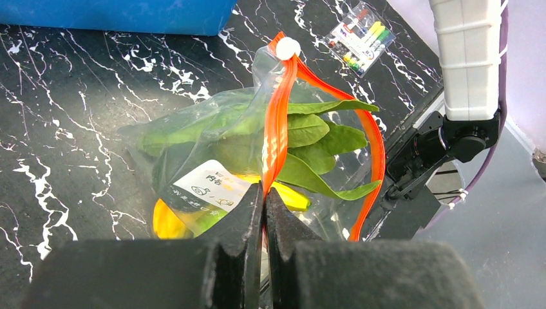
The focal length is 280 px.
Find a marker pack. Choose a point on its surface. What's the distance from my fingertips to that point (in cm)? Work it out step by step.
Where the fingertips would meet: at (264, 192), depth: about 14.9 cm
Marker pack: at (358, 40), depth: about 53.2 cm
Forward = object depth - fingertip depth = 53.2 - 14.9 = 38.3 cm
Right of the fingertips: about 17.7 cm
Down from the fingertips: about -24.4 cm
Total distance = sqrt(forward^2 + right^2 + down^2) = sqrt(38.3^2 + 17.7^2 + (-24.4)^2) = 48.7 cm
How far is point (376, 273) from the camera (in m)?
0.032
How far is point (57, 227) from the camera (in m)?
0.296
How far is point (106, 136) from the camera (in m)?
0.341
